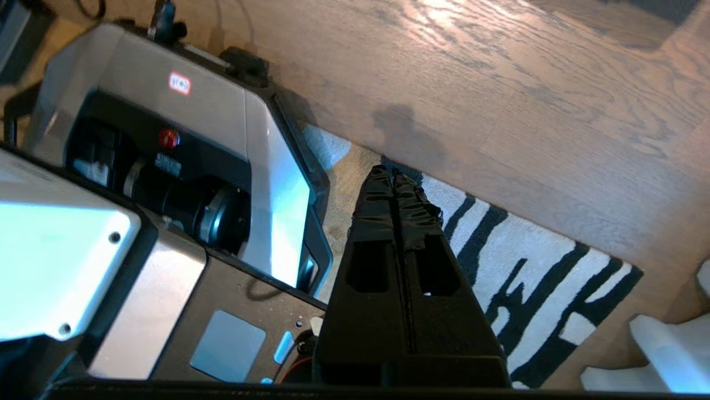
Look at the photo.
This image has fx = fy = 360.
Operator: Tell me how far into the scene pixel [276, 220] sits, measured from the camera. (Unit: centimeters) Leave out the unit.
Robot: 54.9
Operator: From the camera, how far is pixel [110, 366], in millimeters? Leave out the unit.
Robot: 342
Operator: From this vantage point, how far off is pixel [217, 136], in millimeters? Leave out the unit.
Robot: 507
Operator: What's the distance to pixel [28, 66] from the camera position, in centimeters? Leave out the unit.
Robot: 77.9
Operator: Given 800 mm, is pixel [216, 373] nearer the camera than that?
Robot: Yes
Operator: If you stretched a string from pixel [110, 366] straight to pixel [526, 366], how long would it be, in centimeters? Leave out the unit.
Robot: 86.8
